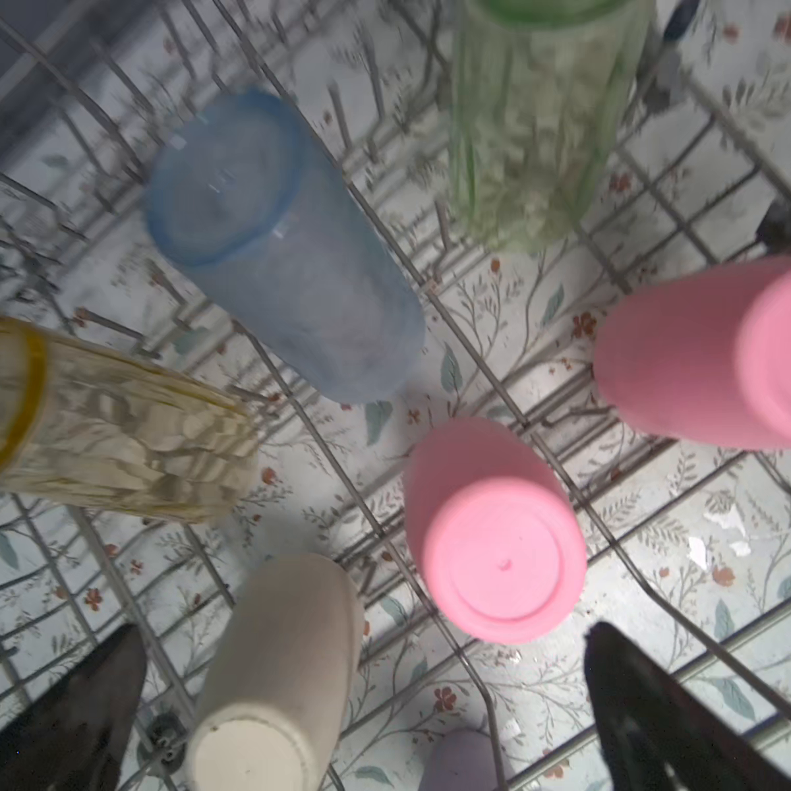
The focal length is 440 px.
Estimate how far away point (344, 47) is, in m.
0.329
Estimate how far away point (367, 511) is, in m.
0.305
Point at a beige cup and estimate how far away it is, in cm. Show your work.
Position in the image: (286, 660)
Edge pixels: (212, 661), (346, 697)
Span in pixels = √((346 − 212)² + (697 − 661)²) = 139 px
True span ≈ 6.2 cm
Distance = focal length × true span / span in pixels = 440 × 6.2 / 139 = 19.6 cm
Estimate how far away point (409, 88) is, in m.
0.318
